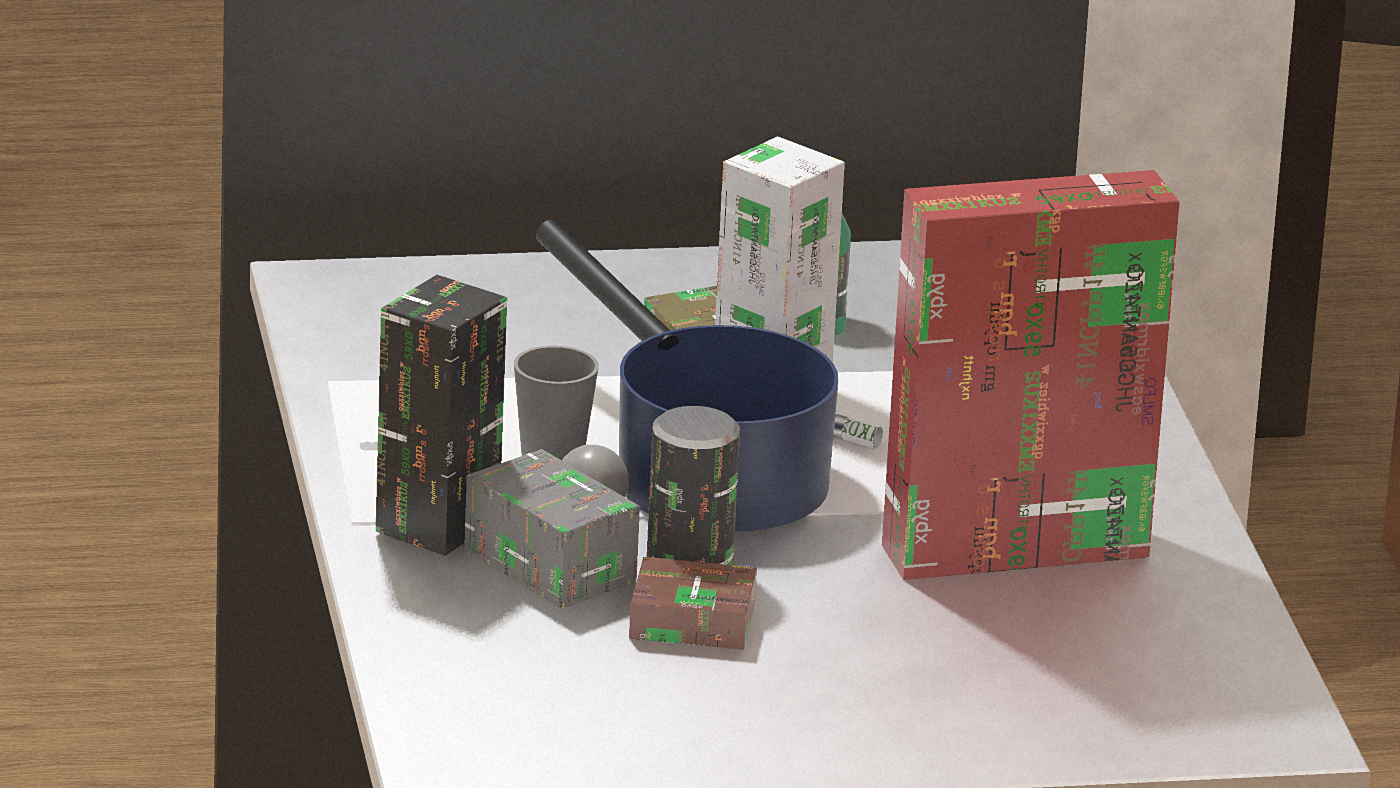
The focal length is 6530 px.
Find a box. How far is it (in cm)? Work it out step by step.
Pixel: (781, 242)
Endpoints: (773, 330), (785, 140)
Apparent span = √((785 - 773)² + (330 - 140)²) = 190 px
Physical span ≈ 15.2 cm
Depth = focal length · physical span / apparent span = 6530 · 15.2 / 190 = 522.4 cm
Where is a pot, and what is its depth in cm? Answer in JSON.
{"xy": [729, 380], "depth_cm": 515.2}
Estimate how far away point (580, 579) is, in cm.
491.2
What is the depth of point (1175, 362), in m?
6.26
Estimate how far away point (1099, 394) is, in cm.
494.7
